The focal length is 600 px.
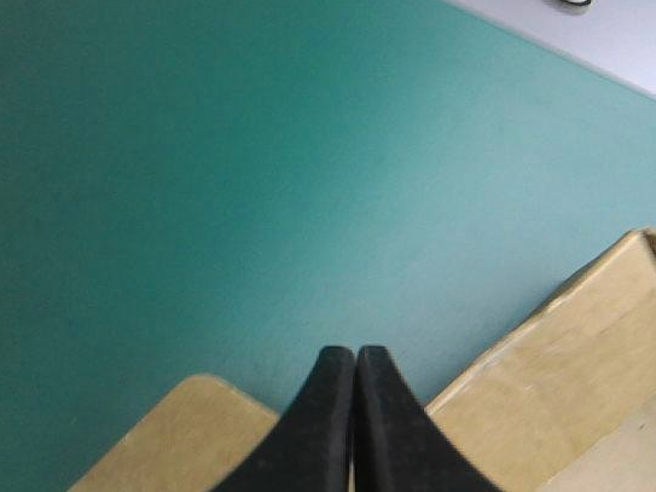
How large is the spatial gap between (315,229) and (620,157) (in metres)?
0.24

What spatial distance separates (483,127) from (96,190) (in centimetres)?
30.2

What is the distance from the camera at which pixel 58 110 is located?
47.2 centimetres

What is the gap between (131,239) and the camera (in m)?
0.44

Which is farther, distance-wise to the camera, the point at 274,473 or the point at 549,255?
the point at 549,255

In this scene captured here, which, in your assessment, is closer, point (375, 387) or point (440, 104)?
point (375, 387)

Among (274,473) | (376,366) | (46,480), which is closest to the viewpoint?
(274,473)

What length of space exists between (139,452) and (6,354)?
0.381ft

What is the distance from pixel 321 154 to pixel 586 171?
205 millimetres

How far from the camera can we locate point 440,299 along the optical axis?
1.388ft

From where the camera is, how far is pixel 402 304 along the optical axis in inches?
16.62

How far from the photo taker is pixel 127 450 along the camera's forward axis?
0.38 metres

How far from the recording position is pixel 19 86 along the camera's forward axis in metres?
0.48

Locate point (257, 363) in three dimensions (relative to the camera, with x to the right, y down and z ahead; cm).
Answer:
(-4.7, 7.9, 40.8)

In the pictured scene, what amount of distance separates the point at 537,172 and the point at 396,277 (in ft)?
0.46

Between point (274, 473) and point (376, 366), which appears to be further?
point (376, 366)

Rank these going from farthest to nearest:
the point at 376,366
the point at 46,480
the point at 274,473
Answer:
the point at 46,480 > the point at 376,366 > the point at 274,473

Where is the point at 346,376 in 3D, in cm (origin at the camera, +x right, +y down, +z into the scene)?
(0.3, 2.3, 10.4)

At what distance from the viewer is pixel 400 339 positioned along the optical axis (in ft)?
1.36

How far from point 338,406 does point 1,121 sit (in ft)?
1.53

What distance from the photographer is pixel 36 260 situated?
430 millimetres

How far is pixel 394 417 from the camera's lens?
3.55 inches

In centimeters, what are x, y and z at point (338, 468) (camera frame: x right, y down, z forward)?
(0.1, 2.9, 8.0)
